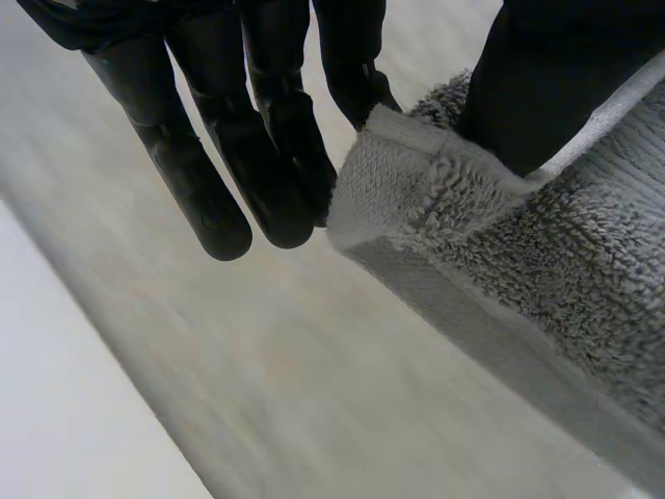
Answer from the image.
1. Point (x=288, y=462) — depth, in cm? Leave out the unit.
55
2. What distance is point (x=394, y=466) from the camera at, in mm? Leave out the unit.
538
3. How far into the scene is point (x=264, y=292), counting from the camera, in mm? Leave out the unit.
576
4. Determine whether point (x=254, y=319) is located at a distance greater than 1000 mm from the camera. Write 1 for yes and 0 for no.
0
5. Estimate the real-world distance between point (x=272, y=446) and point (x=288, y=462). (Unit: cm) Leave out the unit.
3
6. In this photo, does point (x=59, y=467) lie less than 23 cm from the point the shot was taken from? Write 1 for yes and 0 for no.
0
